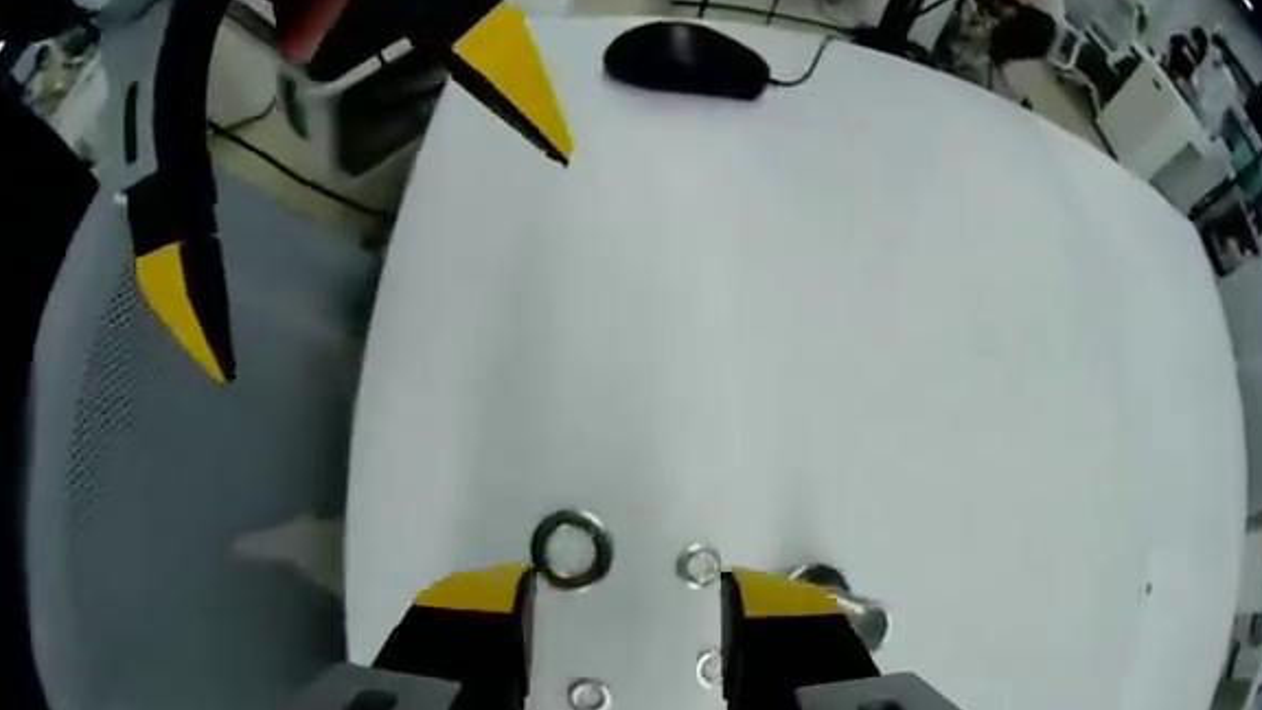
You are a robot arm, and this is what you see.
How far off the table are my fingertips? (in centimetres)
6.8 cm.
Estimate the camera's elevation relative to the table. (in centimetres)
20.6 cm.
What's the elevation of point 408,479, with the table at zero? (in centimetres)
0.0 cm.
